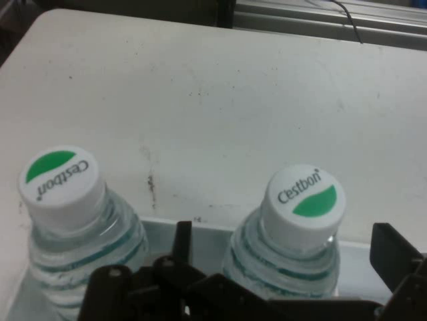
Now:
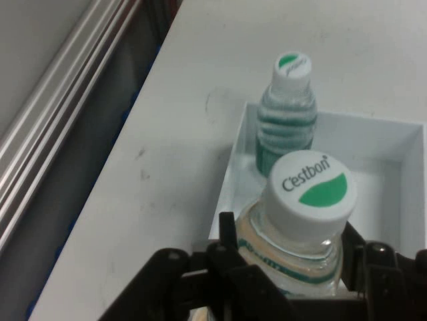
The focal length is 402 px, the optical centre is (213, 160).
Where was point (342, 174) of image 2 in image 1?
moved
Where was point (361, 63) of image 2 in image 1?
[251, 133]
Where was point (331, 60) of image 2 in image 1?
[212, 129]
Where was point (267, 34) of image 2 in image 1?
[129, 92]
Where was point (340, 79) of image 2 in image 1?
[223, 156]
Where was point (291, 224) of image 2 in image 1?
moved
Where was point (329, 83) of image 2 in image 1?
[208, 162]
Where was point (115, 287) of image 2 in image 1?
out of view
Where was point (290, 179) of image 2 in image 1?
moved
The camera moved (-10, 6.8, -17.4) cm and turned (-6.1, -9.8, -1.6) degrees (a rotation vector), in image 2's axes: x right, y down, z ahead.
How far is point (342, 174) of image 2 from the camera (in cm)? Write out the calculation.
Same point in image 1: it moved, so can't triangulate
Estimated depth ≈ 15.3 cm
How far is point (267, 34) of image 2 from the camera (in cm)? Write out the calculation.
Same point in image 1: (129, 92)
Lens distortion: small
Corrected for the turn = (129, 92) rotated by (6.1, 9.8, 1.6) degrees = (200, 47)
Disparity in x = 200 - 267 = -67 px
Pixels from centre = 200 - 213 = -13 px
Depth = (focal length · move right - pixels from centre · move ahead) / disparity = (402 · (-10) - (-13) · (-17.4)) / (-67) = (-4020 - 226.2) / (-67) = -4246.2 / (-67) = 63.4 cm
